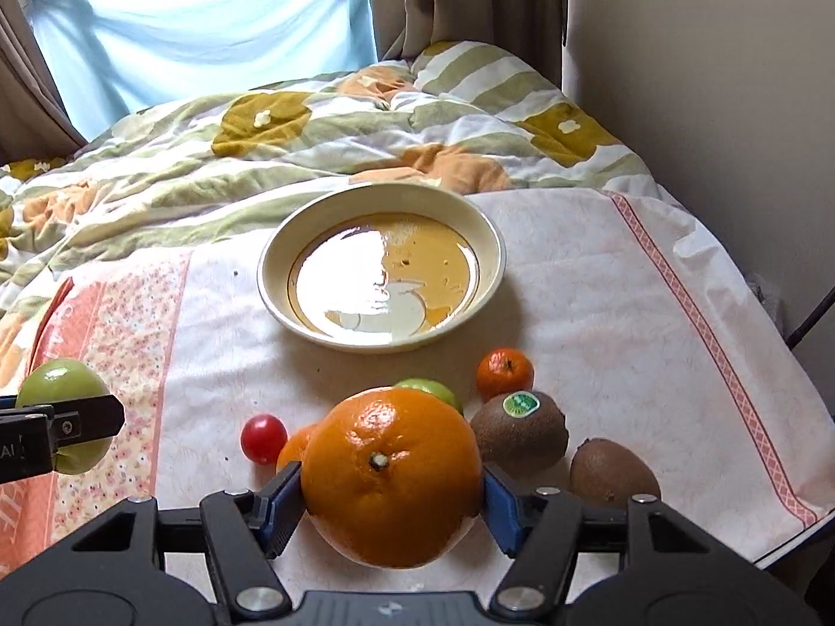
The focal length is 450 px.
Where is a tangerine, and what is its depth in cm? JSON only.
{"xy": [503, 372], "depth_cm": 27.7}
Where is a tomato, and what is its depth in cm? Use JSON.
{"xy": [263, 437], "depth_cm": 27.3}
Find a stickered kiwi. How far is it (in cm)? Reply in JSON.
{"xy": [519, 423], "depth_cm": 24.1}
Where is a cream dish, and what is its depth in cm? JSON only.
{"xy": [487, 238], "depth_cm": 35.3}
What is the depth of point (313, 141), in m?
0.820
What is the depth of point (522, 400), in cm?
25.1
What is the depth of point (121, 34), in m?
0.981
